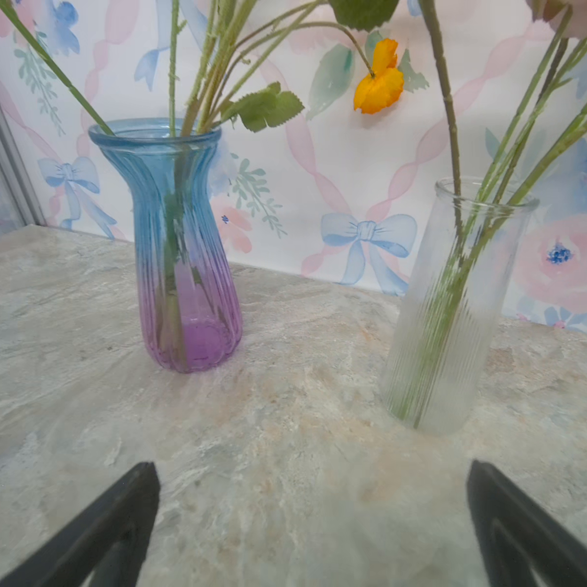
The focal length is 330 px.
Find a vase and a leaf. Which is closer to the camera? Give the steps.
Vase: at (451, 306), depth: about 26.5 cm
Leaf: at (336, 66), depth: about 41.3 cm
Depths: 26.5 < 41.3
Answer: vase
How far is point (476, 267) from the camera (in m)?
0.246
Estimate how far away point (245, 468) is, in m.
0.275
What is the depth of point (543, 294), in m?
0.458
